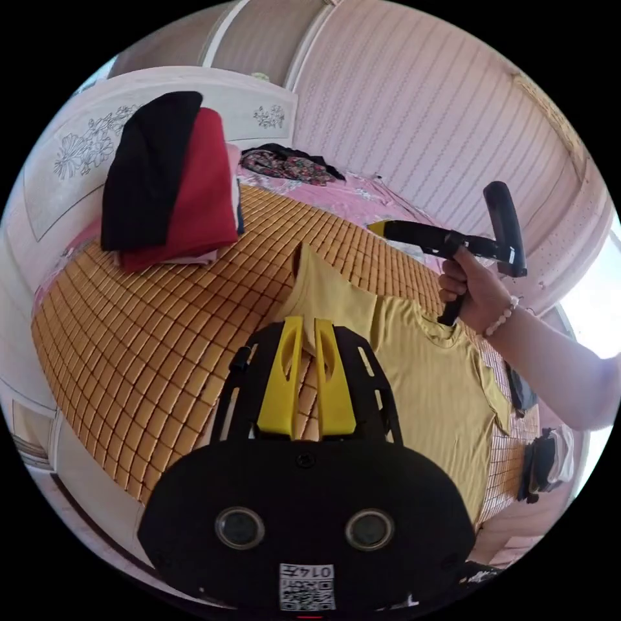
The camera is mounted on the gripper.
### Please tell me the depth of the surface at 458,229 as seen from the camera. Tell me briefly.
It's about 140.9 centimetres away.

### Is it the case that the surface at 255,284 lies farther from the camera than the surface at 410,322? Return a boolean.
false

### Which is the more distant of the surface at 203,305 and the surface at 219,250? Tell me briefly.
The surface at 219,250 is deeper.

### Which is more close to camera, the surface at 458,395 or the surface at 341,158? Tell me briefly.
The surface at 458,395.

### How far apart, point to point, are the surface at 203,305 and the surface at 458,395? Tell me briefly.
I get 63.0 centimetres.

